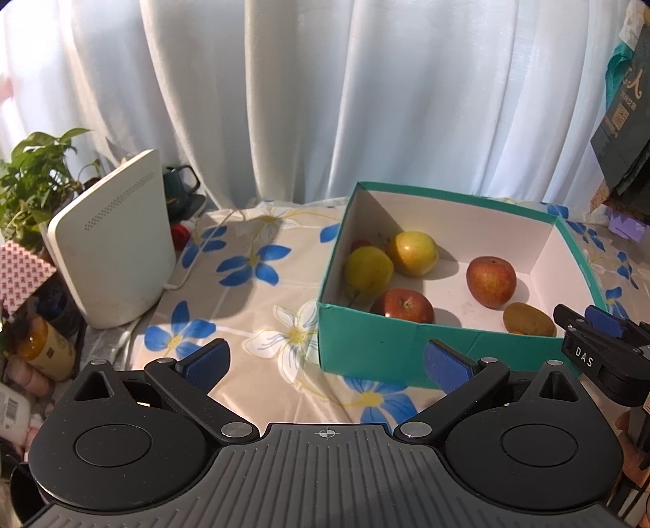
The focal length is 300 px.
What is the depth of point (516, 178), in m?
0.535
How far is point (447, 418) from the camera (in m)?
0.063
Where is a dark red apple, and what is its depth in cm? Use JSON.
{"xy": [398, 303], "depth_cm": 28.8}
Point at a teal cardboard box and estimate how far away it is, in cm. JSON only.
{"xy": [364, 345], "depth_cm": 24.5}
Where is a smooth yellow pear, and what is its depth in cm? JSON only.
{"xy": [369, 266], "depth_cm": 33.1}
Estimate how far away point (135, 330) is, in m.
0.350
